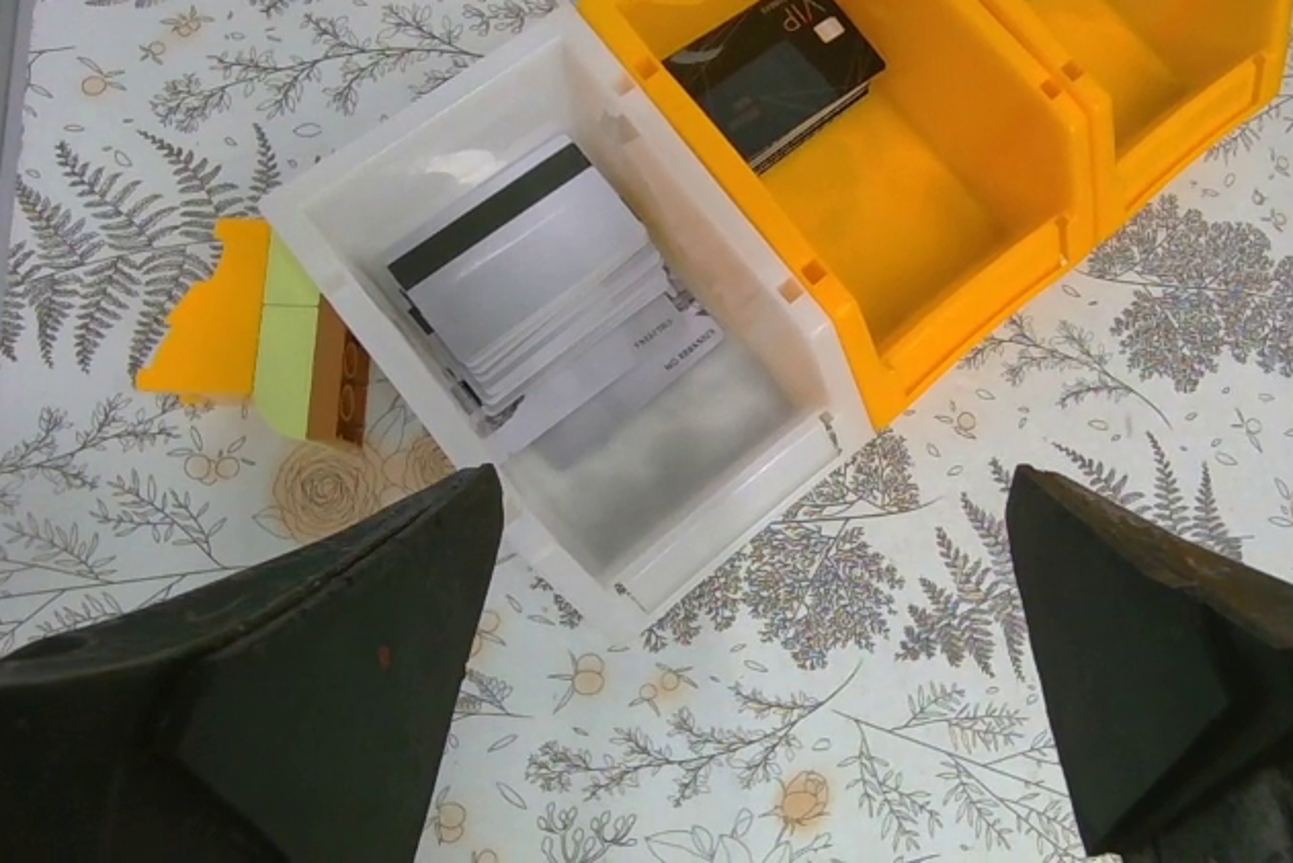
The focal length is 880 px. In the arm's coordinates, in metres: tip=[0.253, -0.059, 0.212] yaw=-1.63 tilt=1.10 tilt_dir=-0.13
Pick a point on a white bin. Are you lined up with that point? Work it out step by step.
White bin: at (626, 523)
Spot straight below the gripper: (703, 535)
Error right in the image ≈ -0.027 m
Error up in the image ≈ 0.006 m
Image right, in the arm's axes = (cos(yaw), sin(yaw)) = (cos(-1.63), sin(-1.63)) = (-0.059, -0.998)
Image up, in the arm's axes = (-sin(yaw), cos(yaw)) = (0.998, -0.059)
Move = error right × image right + error up × image up = -0.027 × (-0.059, -0.998) + 0.006 × (0.998, -0.059) = (0.008, 0.027) m
New position = tip + move = (0.253, -0.059) + (0.008, 0.027) = (0.261, -0.032) m
Length of the move = √(0.008² + 0.027²) = 0.028 m
Lined up (within 0.02 m)? 0.028 ≥ 0.02, so no
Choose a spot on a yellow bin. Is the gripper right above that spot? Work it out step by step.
Yellow bin: at (923, 212)
Spot straight below the gripper: (703, 535)
Error right in the image ≈ 0.093 m
Error up in the image ≈ 0.140 m
Image right, in the arm's axes = (cos(yaw), sin(yaw)) = (cos(-1.63), sin(-1.63)) = (-0.059, -0.998)
Image up, in the arm's axes = (-sin(yaw), cos(yaw)) = (0.998, -0.059)
Move = error right × image right + error up × image up = 0.093 × (-0.059, -0.998) + 0.140 × (0.998, -0.059) = (0.134, -0.101) m
New position = tip + move = (0.253, -0.059) + (0.134, -0.101) = (0.387, -0.160) m
Length of the move = √(0.134² + (-0.101)²) = 0.168 m
Lined up (within 0.02 m)? 0.168 ≥ 0.02, so no
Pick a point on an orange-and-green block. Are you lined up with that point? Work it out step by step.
Orange-and-green block: at (259, 345)
Spot straight below the gripper: (703, 535)
Error right in the image ≈ -0.156 m
Error up in the image ≈ 0.064 m
Image right, in the arm's axes = (cos(yaw), sin(yaw)) = (cos(-1.63), sin(-1.63)) = (-0.059, -0.998)
Image up, in the arm's axes = (-sin(yaw), cos(yaw)) = (0.998, -0.059)
Move = error right × image right + error up × image up = -0.156 × (-0.059, -0.998) + 0.064 × (0.998, -0.059) = (0.073, 0.152) m
New position = tip + move = (0.253, -0.059) + (0.073, 0.152) = (0.326, 0.093) m
Length of the move = √(0.073² + 0.152²) = 0.169 m
Lined up (within 0.02 m)? 0.169 ≥ 0.02, so no
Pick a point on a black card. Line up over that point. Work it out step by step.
Black card: at (777, 68)
Spot straight below the gripper: (703, 535)
Error right in the image ≈ 0.027 m
Error up in the image ≈ 0.189 m
Image right, in the arm's axes = (cos(yaw), sin(yaw)) = (cos(-1.63), sin(-1.63)) = (-0.059, -0.998)
Image up, in the arm's axes = (-sin(yaw), cos(yaw)) = (0.998, -0.059)
Move = error right × image right + error up × image up = 0.027 × (-0.059, -0.998) + 0.189 × (0.998, -0.059) = (0.187, -0.038) m
New position = tip + move = (0.253, -0.059) + (0.187, -0.038) = (0.440, -0.097) m
Length of the move = √(0.187² + (-0.038)²) = 0.191 m
Already lined up (within 0.02 m)? 0.191 ≥ 0.02, so no
